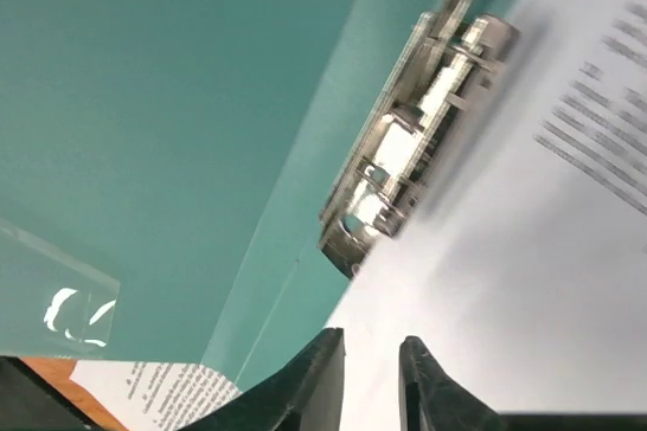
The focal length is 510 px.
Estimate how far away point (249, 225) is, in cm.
20.9
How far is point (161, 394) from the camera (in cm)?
29.5
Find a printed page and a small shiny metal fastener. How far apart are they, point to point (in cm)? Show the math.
Printed page: pixel (640, 265), depth ≈ 15.3 cm
Small shiny metal fastener: pixel (455, 52), depth ≈ 14.7 cm
Gap in the image plane ≈ 8.4 cm
Depth gap = 15.3 - 14.7 = 0.6 cm
Straight-line distance = √(gap in the image plane² + depth gap²) = √(8.4² + 0.6²) = 8.4 cm
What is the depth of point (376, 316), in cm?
20.3
